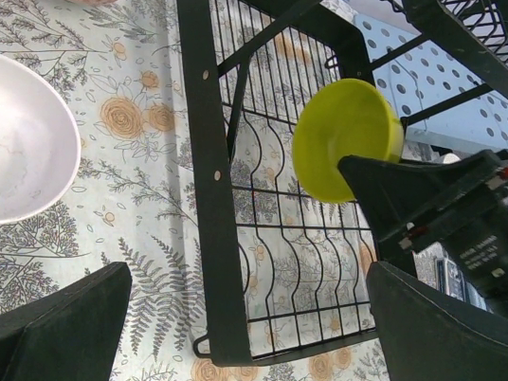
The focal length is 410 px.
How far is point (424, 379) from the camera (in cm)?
10.1
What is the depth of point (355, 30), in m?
0.563
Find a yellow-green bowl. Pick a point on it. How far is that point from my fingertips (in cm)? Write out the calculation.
Where the fingertips would meet: at (250, 265), depth ≈ 14.9 cm
Yellow-green bowl: at (348, 124), depth ≈ 38.6 cm
Forward = object depth − fingertip depth = 38.6 − 14.9 = 23.7 cm
Right of the fingertips ≈ 8.9 cm
Down from the fingertips ≈ -10.3 cm
Total distance = √(forward² + right² + down²) = √(23.7² + 8.9² + (-10.3)²) = 27.3 cm
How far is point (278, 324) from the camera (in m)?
0.420
